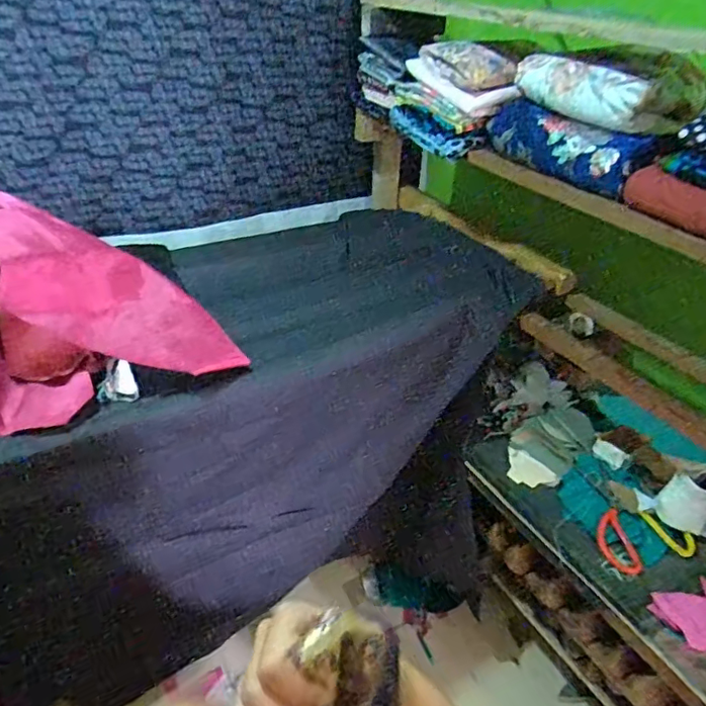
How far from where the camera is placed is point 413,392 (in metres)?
1.17

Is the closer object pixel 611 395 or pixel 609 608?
pixel 609 608

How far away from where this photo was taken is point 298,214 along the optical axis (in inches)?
55.86

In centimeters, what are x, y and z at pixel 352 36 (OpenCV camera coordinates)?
(-0.1, -68.8, 123.0)

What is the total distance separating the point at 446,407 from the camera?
3.792 feet

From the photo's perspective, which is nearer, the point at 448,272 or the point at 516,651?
the point at 448,272

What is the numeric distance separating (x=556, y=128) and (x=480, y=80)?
165 mm

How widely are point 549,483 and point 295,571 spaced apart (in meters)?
0.50

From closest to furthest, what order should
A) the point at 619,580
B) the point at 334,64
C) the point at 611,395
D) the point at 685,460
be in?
the point at 619,580
the point at 685,460
the point at 611,395
the point at 334,64

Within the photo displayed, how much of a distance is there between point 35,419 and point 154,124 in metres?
0.70

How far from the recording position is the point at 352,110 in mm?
1313

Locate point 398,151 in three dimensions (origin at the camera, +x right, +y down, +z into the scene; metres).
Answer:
(0.110, -0.492, 1.379)

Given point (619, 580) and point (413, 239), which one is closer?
point (619, 580)

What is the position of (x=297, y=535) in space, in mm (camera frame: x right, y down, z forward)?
(-106, 352, 1090)

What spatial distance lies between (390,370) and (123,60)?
78.2cm

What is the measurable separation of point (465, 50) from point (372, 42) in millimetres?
255

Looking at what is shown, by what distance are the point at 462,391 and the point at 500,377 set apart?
81mm

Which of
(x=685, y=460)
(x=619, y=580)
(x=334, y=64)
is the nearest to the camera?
(x=619, y=580)

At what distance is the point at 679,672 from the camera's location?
0.75m

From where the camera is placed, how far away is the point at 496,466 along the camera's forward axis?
1018 mm

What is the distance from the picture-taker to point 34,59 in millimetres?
989

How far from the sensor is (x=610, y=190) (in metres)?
0.81

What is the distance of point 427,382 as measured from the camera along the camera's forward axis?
3.803 ft
